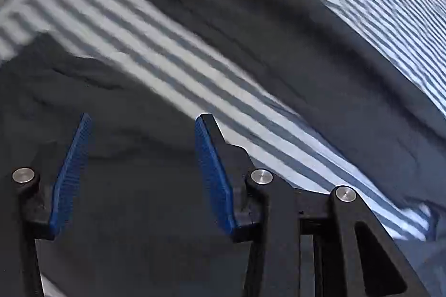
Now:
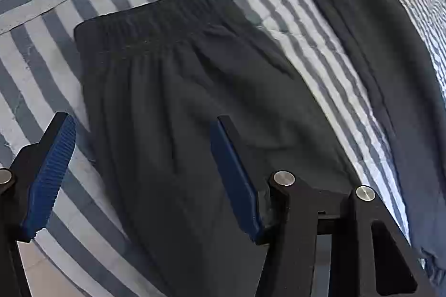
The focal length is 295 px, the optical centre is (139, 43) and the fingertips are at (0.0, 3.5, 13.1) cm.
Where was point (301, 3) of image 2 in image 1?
[143, 17]
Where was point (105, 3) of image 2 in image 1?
out of view
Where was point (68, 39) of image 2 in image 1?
out of view
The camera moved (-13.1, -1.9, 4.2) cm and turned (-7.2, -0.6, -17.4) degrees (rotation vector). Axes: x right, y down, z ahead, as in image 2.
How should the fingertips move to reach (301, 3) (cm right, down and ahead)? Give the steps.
In image 1: (143, 17)
Lens distortion: too large to triangulate
Depth by eye ≈ 22.4 cm
Right of the camera ≈ 13.9 cm
Down from the camera ≈ -3.4 cm
Offset = (right, down, depth) − fingertips = (13.9, -3.4, 22.4) − (0.0, 3.5, 13.1) = (13.9, -6.9, 9.3) cm
Between the fingers? no
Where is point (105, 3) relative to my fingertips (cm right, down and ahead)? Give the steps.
In image 1: out of view, so can't triangulate
Depth by eye ≈ 19.8 cm
Right of the camera = (x − centre x) × depth / focal length = (105 − 139) × 19.8 / 295 = -2.3 cm
Down from the camera = (y − centre y) × depth / focal length = (3 − 43) × 19.8 / 295 = -2.7 cm
Offset = (right, down, depth) − fingertips = (-2.3, -2.7, 19.8) − (0.0, 3.5, 13.1) = (-2.3, -6.2, 6.7) cm
Between the fingers? no
